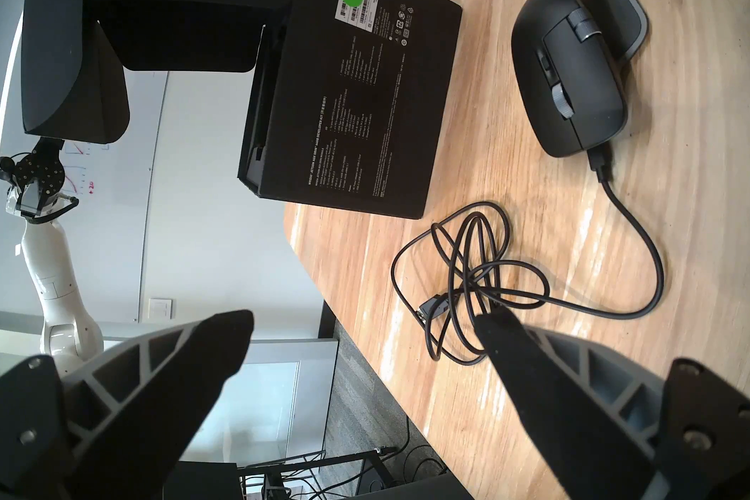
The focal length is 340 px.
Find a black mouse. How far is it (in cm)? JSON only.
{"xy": [579, 29], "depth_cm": 15.6}
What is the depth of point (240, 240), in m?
2.060
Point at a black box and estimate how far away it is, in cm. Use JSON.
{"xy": [352, 80], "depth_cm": 27.6}
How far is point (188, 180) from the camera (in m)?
1.893
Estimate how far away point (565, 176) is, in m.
0.202
